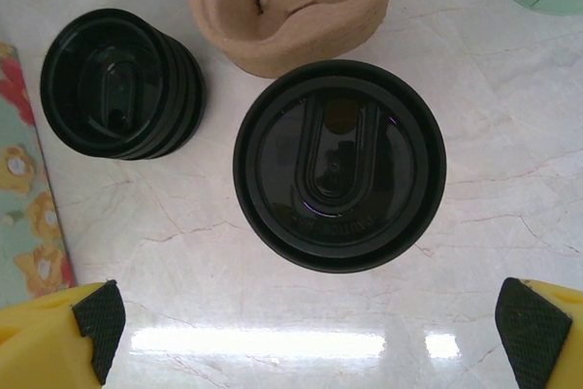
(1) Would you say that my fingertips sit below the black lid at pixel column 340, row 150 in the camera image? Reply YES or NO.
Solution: YES
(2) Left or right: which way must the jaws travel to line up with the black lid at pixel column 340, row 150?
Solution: right
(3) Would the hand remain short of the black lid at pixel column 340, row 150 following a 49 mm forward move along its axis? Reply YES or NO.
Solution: YES
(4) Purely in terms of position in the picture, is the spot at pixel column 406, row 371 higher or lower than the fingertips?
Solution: lower
